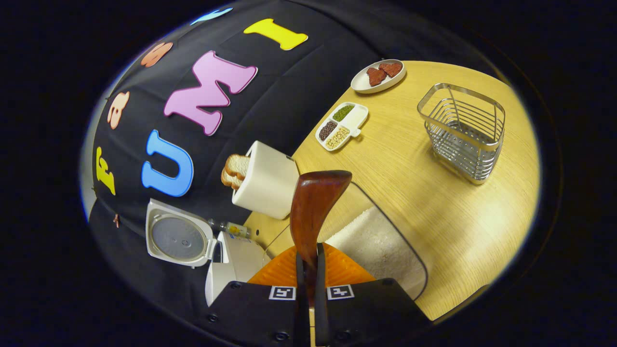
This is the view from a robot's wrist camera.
Question: how far away is the dark wooden spoon at (314, 203) from the white toaster at (268, 180)
Answer in centimeters. Answer in a sentence.
Answer: The direct distance between the white toaster at (268, 180) and the dark wooden spoon at (314, 203) works out to 28 cm.

Question: What's the depth to pixel (223, 121) in centimeters? Answer in a sentence.
Answer: Pixel (223, 121) lies at roughly 52 cm from the camera.

Question: Is it the white toaster at (268, 180) or the dark wooden spoon at (314, 203) that's farther from the camera? Answer in a sentence.
Answer: Seen from the camera, of the white toaster at (268, 180) and the dark wooden spoon at (314, 203) the further one is the white toaster.

Question: If you measured from the camera, would the cooker at (231, 260) or pixel (276, 101) be closer? Answer in a sentence.
Answer: Of the cooker at (231, 260) and pixel (276, 101), the one in front from the camera's view is the cooker at (231, 260).

Question: Is pixel (237, 140) nearer to the camera than pixel (341, 274), or the other way round? Answer in a sentence.
Answer: Of pixel (341, 274) and pixel (237, 140), nearest the camera position is pixel (341, 274).

Question: How far back from the lens is pixel (262, 128) in centimeters? Answer in a sentence.
Answer: Looking through the camera, pixel (262, 128) is about 59 cm away.

